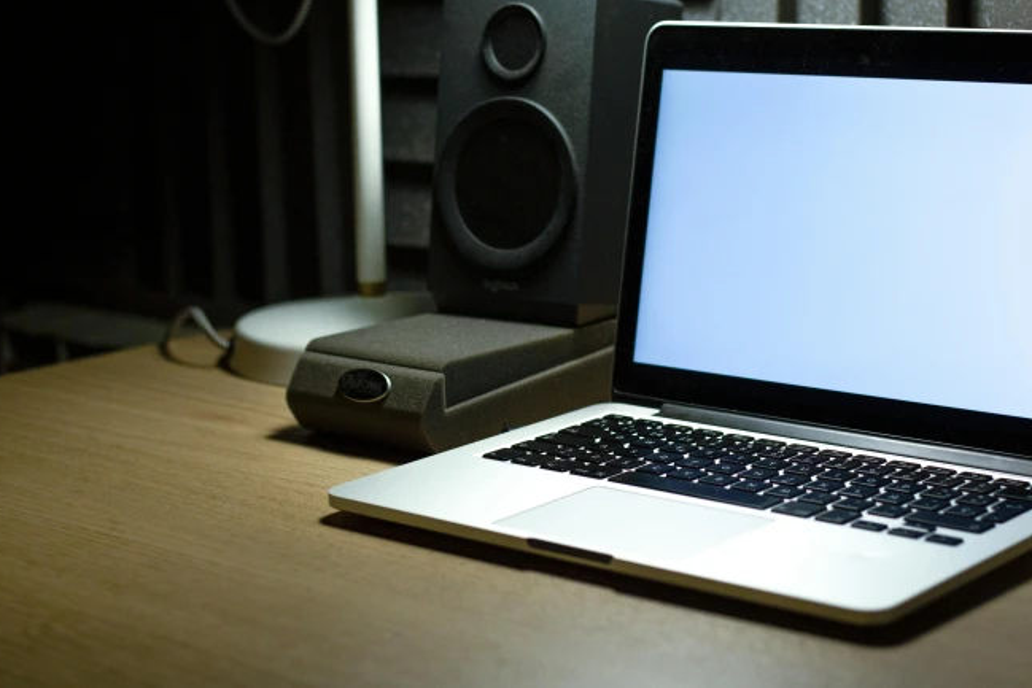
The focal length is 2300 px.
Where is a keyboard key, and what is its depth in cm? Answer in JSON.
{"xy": [695, 490], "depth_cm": 111.7}
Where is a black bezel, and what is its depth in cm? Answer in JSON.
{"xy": [915, 65], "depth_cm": 119.5}
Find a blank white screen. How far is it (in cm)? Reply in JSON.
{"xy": [892, 237], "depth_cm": 119.7}
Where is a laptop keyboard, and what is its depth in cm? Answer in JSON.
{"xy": [784, 477], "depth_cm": 113.3}
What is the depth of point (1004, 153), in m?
1.16
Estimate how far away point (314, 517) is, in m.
1.15
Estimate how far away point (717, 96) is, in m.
1.26
